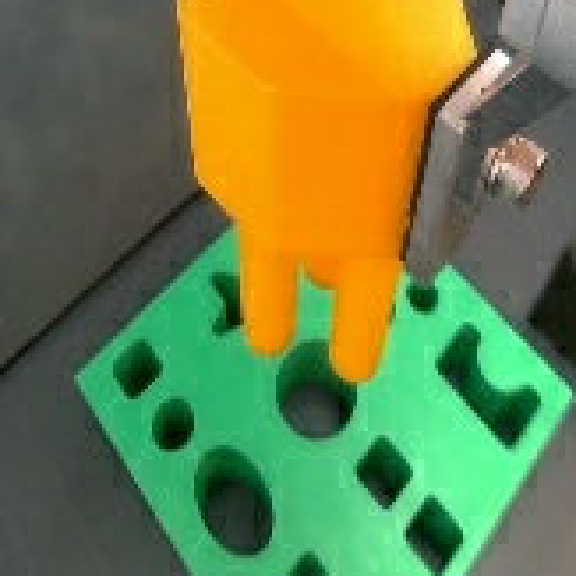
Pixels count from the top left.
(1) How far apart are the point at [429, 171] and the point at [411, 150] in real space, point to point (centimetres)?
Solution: It's about 0.6 centimetres.
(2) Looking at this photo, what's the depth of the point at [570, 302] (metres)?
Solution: 0.394 metres from the camera.
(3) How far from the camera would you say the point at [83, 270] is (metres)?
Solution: It's 0.439 metres away.
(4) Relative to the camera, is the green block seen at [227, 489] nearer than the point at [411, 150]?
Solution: No.
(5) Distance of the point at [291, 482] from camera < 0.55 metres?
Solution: Yes.
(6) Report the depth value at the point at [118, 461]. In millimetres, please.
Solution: Roughly 393 millimetres from the viewpoint.
